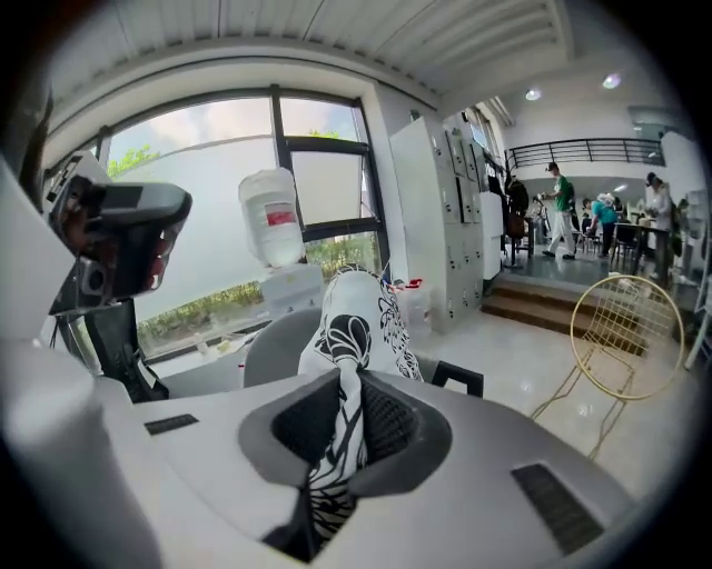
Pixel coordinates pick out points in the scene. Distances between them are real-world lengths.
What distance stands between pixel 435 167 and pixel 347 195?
2.827ft

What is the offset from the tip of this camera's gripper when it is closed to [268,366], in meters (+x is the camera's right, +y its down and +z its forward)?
(-0.167, 0.114, 0.199)

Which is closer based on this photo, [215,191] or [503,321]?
[215,191]

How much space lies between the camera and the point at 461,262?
1.311 metres

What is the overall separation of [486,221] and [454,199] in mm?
684

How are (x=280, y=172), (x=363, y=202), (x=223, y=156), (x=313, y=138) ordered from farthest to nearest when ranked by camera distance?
(x=363, y=202) > (x=313, y=138) > (x=223, y=156) > (x=280, y=172)

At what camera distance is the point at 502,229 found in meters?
1.611

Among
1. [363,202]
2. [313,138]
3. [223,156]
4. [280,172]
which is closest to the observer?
[280,172]

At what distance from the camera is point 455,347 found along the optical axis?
3.889 feet

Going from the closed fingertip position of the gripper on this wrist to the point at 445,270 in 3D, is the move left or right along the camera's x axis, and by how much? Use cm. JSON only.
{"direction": "right", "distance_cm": 73.6}

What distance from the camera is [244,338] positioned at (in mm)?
1102

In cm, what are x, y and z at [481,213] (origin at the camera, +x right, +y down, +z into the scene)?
(132.8, -74.1, 141.3)

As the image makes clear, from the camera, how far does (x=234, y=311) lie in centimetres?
124.2

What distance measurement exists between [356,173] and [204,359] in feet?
6.886

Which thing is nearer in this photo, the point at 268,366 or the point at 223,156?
the point at 268,366

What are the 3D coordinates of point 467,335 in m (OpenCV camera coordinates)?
(1.011, 0.440, 1.278)

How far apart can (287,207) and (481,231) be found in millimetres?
1819

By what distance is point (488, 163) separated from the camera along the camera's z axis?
314.5cm

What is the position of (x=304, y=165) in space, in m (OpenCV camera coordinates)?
(-0.431, -1.066, 1.266)

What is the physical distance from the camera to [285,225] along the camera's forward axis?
2.358ft

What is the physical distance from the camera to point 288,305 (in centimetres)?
74.9

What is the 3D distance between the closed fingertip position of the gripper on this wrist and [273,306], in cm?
71.1

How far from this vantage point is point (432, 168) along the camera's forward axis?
1.038 m

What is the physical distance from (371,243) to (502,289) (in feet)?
5.351

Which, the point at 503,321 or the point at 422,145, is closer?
the point at 422,145

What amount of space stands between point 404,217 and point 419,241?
0.276m

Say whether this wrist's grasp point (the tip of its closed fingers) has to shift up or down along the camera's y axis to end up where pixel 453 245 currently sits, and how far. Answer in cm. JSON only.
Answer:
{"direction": "up", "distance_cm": 37.9}
